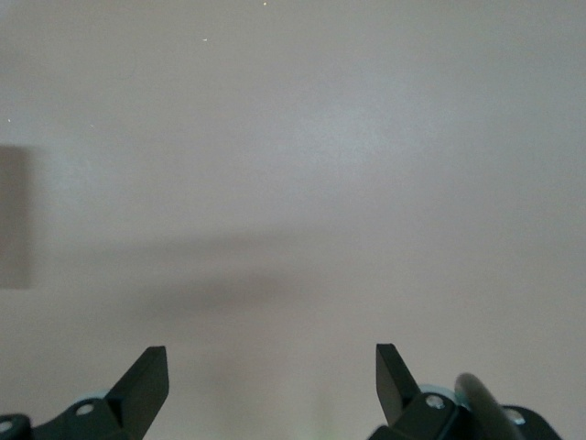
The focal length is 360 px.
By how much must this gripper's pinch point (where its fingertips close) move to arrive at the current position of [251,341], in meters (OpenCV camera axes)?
(-0.070, 0.160, 0.483)

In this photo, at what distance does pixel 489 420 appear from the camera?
10.1 cm

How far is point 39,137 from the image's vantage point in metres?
0.610

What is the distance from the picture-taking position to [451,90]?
59.3 cm

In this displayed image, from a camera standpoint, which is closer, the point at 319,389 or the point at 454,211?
the point at 454,211

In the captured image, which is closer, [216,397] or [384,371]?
[384,371]

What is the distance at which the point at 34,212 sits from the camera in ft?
2.047

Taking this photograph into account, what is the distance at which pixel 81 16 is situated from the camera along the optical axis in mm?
587

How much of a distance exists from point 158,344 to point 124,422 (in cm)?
59.3

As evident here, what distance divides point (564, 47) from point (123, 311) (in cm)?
88.7

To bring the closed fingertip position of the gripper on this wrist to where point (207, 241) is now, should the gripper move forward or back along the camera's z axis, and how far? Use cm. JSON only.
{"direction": "forward", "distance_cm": 46.4}

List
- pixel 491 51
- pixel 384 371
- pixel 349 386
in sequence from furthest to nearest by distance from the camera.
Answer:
1. pixel 349 386
2. pixel 491 51
3. pixel 384 371

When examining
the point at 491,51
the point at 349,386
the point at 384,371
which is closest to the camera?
the point at 384,371

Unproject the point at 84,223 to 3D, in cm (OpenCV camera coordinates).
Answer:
(-37.5, 0.3, 62.6)

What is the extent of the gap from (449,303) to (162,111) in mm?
607

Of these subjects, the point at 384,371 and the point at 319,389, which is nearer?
the point at 384,371

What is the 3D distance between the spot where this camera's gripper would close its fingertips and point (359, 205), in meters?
0.478

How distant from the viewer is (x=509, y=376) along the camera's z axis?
2.131ft

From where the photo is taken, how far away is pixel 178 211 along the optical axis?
622 mm

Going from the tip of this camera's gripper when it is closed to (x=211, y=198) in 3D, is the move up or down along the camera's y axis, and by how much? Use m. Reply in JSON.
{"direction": "up", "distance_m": 0.100}

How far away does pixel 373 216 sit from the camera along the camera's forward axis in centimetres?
61.9

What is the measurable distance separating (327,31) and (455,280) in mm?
482

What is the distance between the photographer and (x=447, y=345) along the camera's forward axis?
64.4cm

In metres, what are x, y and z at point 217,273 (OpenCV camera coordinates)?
(-0.139, 0.093, 0.634)

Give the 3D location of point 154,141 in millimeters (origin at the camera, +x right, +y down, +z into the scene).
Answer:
(-243, -138, 609)

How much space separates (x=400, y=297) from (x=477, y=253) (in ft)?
0.512

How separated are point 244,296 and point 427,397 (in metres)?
0.554
